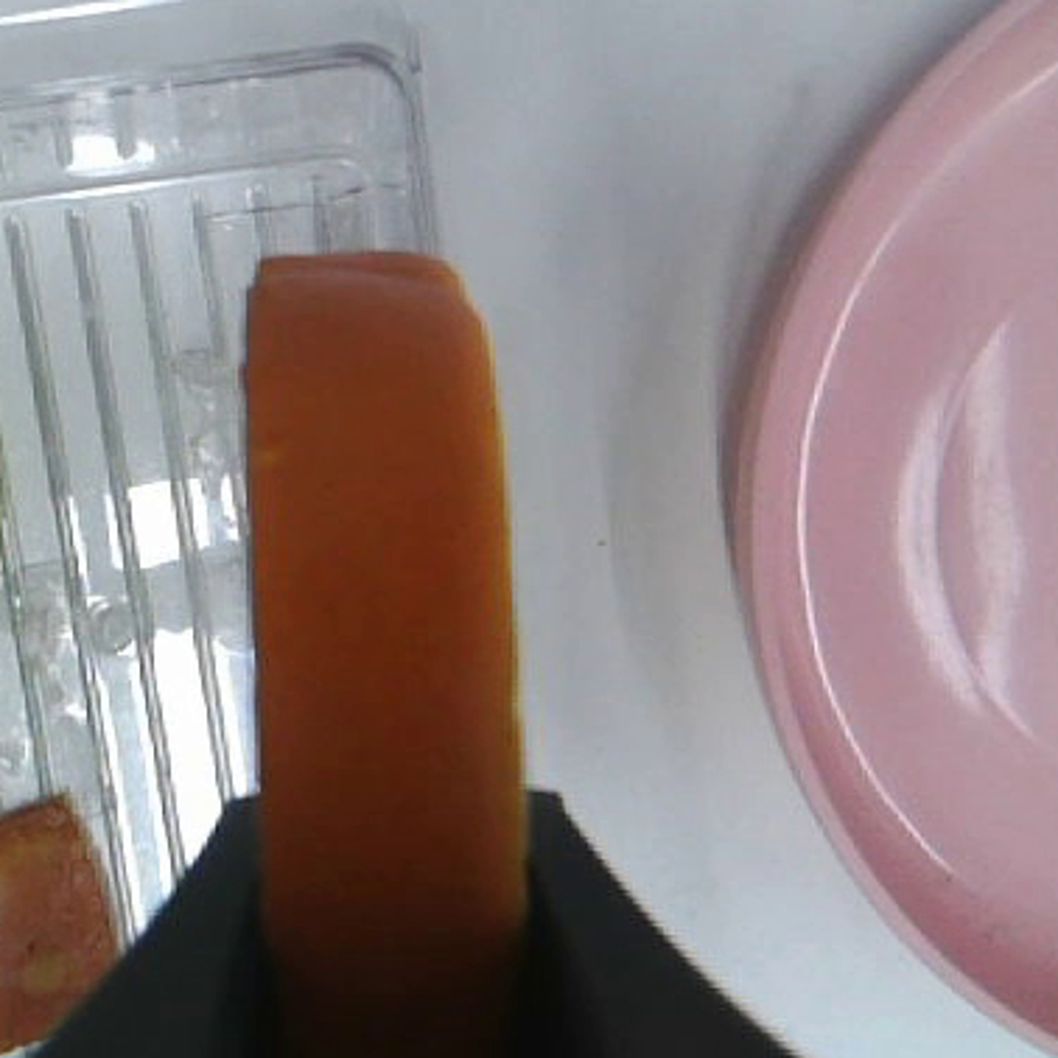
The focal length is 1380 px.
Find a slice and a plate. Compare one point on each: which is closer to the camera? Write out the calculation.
Slice: pixel (393, 807), depth ≈ 8.9 cm
Plate: pixel (1009, 457), depth ≈ 25.5 cm
Depths: 8.9 < 25.5
Closer: slice
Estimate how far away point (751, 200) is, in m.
0.25
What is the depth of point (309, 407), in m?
0.10
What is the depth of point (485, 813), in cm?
9.0
